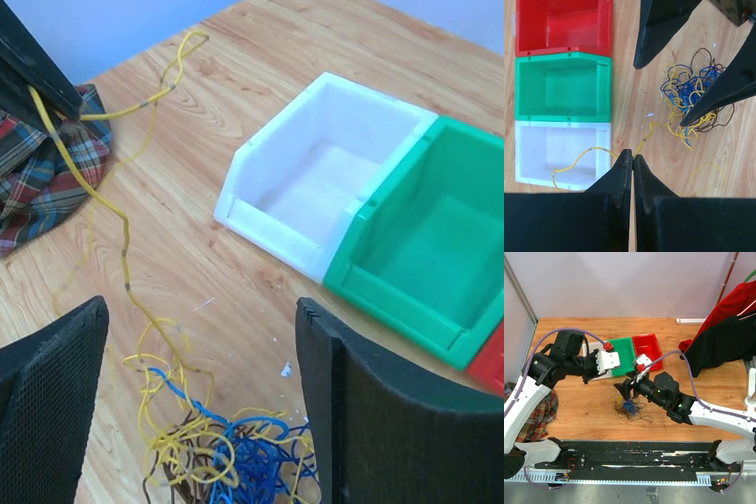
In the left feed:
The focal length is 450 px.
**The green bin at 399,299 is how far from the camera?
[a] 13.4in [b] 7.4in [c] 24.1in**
a

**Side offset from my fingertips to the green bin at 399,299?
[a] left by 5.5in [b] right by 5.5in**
b

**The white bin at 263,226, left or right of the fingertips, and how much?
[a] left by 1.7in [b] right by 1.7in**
b

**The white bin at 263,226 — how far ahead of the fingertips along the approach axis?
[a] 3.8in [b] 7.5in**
b

